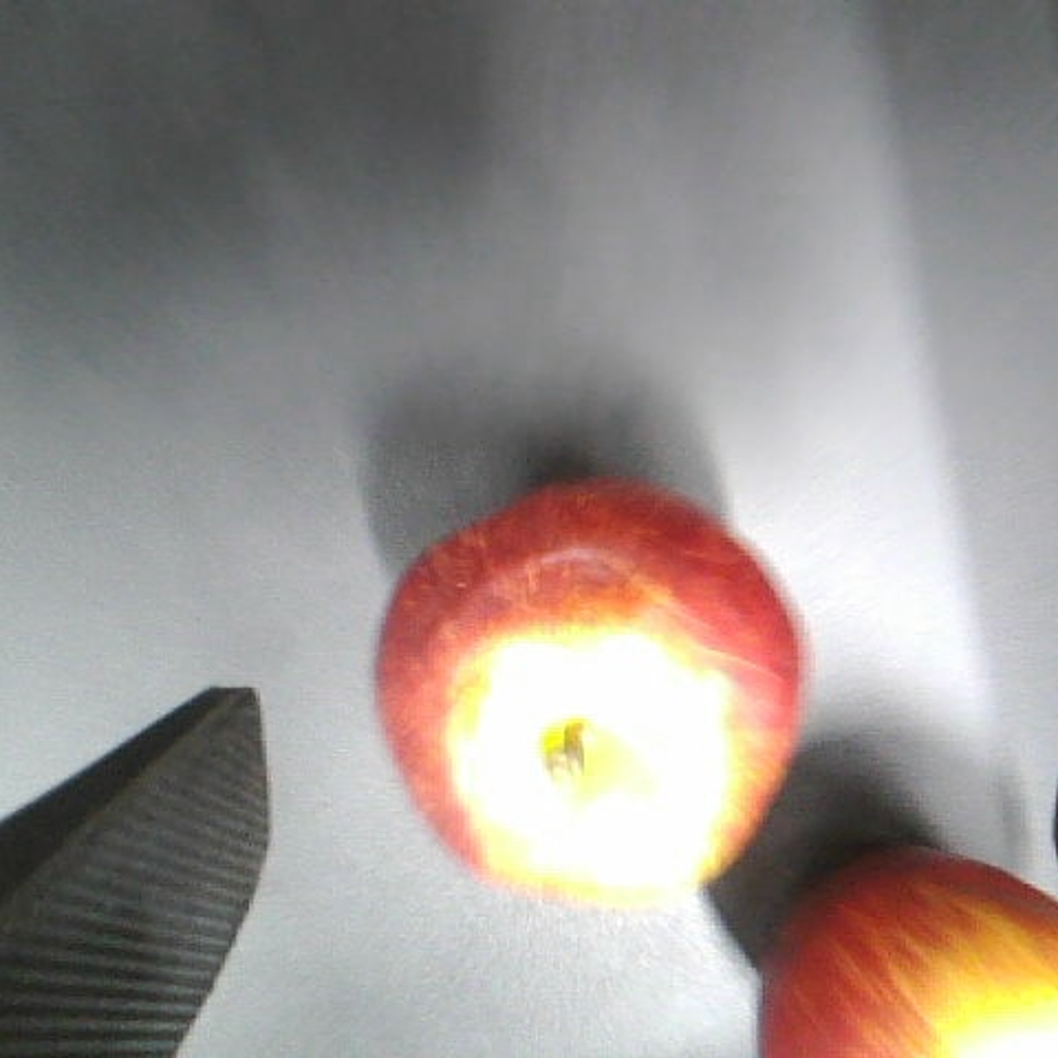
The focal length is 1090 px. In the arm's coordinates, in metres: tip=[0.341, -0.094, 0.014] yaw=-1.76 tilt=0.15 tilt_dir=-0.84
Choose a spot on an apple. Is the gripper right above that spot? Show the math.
Apple: at (591, 651)
Where the gripper would land: (641, 642)
Error right in the picture: about -0.007 m
Error up in the picture: about -0.001 m
Picture right, in the arm's axes = (cos(yaw), sin(yaw)) = (cos(-1.76), sin(-1.76)) = (-0.188, -0.982)
Picture up, in the arm's axes = (-sin(yaw), cos(yaw)) = (0.982, -0.188)
Move = error right * picture right + error up * picture up = -0.007 * (-0.188, -0.982) + (-0.001) * (0.982, -0.188) = (0.000, 0.007) m
Target = tip + move = (0.341, -0.094) + (0.000, 0.007) = (0.341, -0.087) m
Distance to move = sqrt(0.000^2 + 0.007^2) = 0.007 m
Lined up (within 0.02 m)? 0.007 < 0.02, so yes
